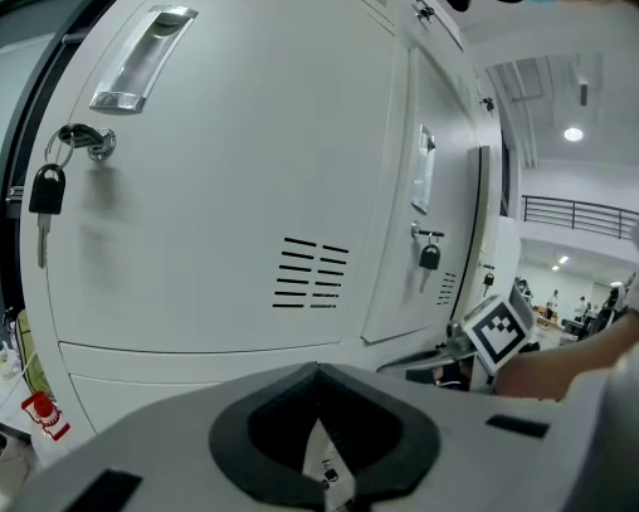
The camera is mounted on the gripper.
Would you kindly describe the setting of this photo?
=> Indoors, in front of metal lockers
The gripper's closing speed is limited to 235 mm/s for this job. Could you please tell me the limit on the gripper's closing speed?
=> The gripper's closing speed is limited to 235 mm/s.
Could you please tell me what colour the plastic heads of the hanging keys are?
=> Black
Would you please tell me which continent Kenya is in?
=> Kenya is in Africa.
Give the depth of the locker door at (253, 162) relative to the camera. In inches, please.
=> about 5 in
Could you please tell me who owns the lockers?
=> I'm sorry, but the photo doesn't show who owns the lockers.
